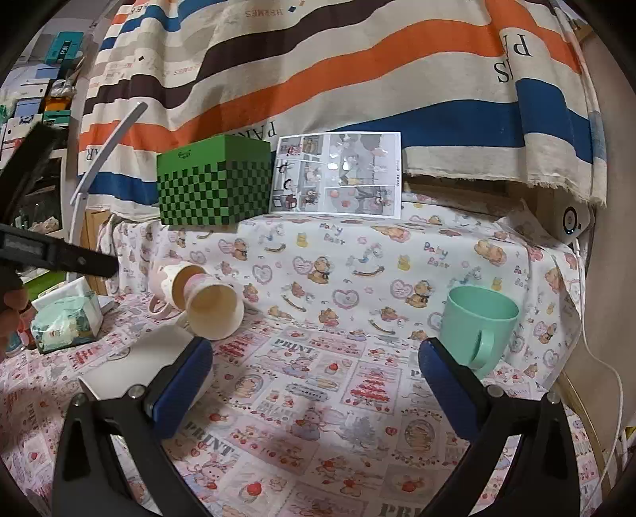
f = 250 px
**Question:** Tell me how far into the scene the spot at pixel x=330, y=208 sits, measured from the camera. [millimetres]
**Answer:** 390 millimetres

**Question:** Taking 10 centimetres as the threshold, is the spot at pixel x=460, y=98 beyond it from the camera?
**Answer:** Yes

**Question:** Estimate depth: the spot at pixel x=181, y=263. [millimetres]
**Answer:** 356 millimetres

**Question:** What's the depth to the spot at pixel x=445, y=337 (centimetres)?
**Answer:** 23.7 centimetres

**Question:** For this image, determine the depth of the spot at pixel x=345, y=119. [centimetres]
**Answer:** 37.8 centimetres

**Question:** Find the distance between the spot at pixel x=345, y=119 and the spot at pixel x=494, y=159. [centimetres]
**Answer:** 26.5 centimetres

